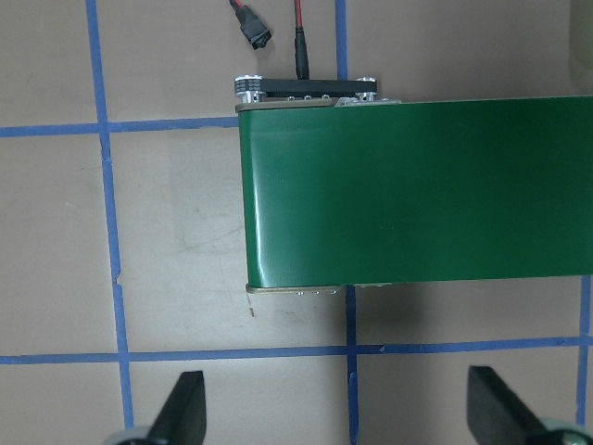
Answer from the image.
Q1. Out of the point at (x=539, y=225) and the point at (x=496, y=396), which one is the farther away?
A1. the point at (x=539, y=225)

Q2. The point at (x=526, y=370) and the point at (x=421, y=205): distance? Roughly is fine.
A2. 23 centimeters

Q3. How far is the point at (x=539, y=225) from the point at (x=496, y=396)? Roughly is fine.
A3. 28 centimeters

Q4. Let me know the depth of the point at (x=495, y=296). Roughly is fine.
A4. 44 centimeters

